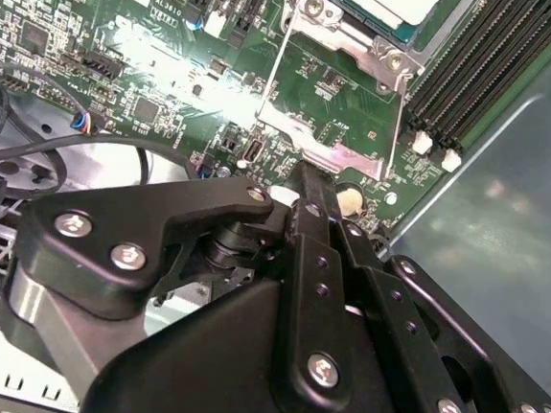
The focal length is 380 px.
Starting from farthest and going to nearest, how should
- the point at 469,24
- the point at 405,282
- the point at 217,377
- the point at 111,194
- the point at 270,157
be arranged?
the point at 270,157 → the point at 469,24 → the point at 405,282 → the point at 111,194 → the point at 217,377

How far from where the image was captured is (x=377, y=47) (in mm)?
179

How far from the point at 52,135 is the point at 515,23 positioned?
0.257m

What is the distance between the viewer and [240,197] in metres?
0.110

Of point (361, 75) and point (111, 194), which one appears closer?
point (111, 194)

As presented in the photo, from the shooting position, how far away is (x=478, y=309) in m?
0.165

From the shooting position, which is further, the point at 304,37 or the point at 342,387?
the point at 304,37

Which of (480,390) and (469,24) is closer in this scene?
(480,390)

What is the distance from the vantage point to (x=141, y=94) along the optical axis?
0.656 feet

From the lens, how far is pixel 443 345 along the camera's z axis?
10.1 centimetres

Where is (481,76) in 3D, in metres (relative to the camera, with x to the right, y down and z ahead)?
(0.105, -0.066, 0.189)

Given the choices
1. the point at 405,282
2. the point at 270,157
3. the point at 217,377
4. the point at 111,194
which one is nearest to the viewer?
the point at 217,377

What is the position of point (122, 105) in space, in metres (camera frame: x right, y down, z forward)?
(-0.082, -0.054, 0.203)

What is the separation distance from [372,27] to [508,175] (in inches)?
3.85

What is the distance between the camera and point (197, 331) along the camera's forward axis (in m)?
0.067

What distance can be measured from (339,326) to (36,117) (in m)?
0.223

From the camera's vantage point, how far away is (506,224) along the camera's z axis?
17.2 centimetres

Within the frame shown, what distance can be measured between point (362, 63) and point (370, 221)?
0.101 metres

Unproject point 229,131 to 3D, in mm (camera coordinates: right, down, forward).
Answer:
(-25, -41, 210)

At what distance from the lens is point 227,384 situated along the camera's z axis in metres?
0.061

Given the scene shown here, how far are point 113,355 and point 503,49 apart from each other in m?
0.209

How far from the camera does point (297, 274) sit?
3.32 inches

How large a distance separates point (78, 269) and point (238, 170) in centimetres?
16.3
